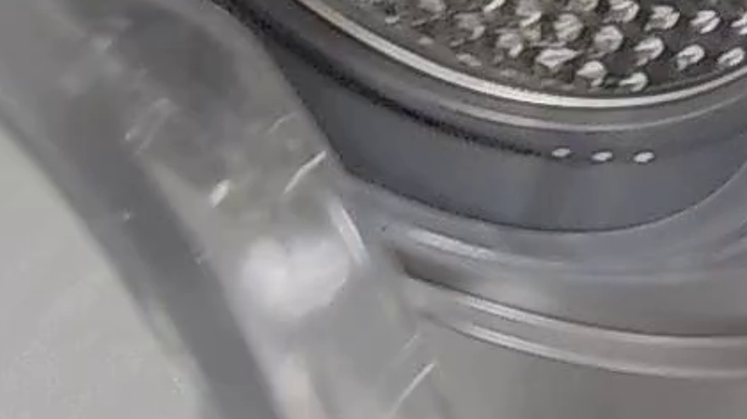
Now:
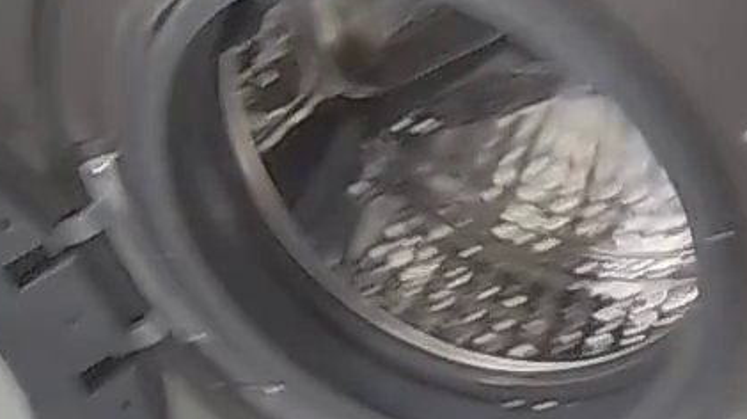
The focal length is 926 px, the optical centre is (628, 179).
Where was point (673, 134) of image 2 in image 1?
out of view
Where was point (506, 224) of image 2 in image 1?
out of view
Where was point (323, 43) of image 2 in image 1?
out of view
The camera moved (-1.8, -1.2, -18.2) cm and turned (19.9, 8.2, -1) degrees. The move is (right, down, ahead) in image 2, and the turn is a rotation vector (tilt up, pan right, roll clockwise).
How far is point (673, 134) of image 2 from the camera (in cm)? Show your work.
Same point in image 1: out of view, so can't triangulate
Depth by eye ≈ 36.5 cm
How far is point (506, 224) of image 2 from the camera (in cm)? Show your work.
Same point in image 1: out of view, so can't triangulate
Depth by eye ≈ 74.7 cm
